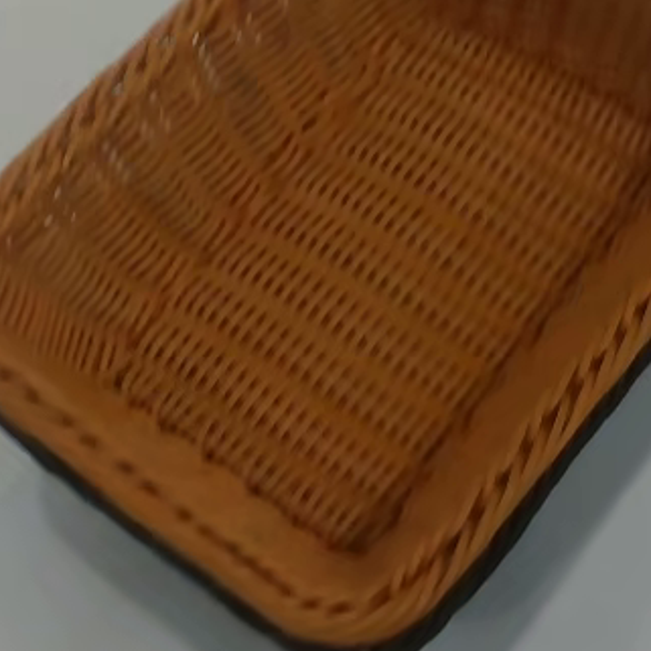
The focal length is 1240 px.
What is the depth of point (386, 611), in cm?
35.1
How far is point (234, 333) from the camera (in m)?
0.488
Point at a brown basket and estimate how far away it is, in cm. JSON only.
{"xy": [335, 260], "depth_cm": 50.2}
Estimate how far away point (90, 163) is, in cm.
43.9
